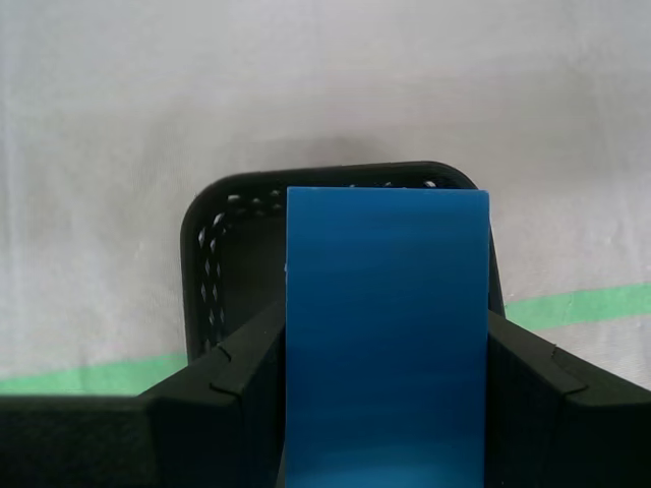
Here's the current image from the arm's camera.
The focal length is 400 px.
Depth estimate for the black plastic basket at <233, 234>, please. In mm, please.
224 mm.
